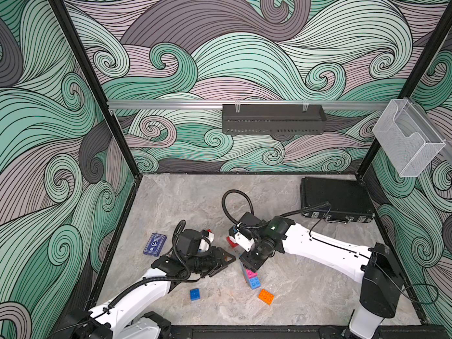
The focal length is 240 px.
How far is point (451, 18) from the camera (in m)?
0.741
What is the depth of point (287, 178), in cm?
121.6
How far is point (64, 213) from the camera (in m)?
0.778
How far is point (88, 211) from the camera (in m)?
0.899
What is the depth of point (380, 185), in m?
1.118
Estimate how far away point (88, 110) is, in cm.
89.9
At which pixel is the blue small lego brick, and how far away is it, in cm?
(195, 295), 83.5 cm
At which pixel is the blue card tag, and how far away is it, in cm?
(154, 246), 94.5 cm
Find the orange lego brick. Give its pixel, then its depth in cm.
(264, 295), 83.3 cm
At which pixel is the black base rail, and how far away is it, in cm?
(215, 338), 77.1 cm
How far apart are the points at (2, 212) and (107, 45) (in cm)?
62.3
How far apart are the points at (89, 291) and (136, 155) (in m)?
0.634
